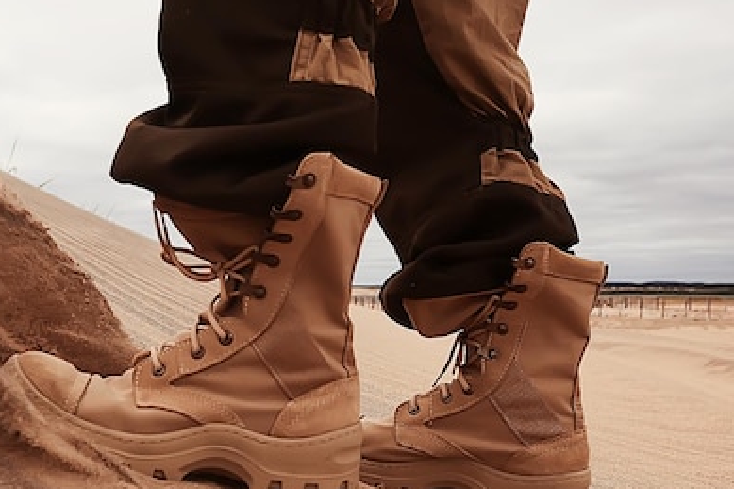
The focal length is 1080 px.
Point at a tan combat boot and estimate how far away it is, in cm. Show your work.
Position in the image: (242, 354)
Edges: (136, 471), (382, 184)
Size in pixels = √((382 − 136)² + (471 − 184)²) = 378 px
True size ≈ 31.2 cm
Distance from the camera = focal length × true size ÷ size in pixels = 1080 × 31.2 ÷ 378 = 89.1 cm
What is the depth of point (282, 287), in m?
0.884
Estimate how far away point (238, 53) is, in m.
0.873
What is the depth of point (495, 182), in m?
1.095
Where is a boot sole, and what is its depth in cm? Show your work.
Position in the image: (216, 452)
Edges: (4, 372), (359, 474)
Size in pixels = √((359 − 4)² + (474 − 372)²) = 369 px
True size ≈ 29.8 cm
Distance from the camera = focal length × true size ÷ size in pixels = 1080 × 29.8 ÷ 369 = 87.2 cm
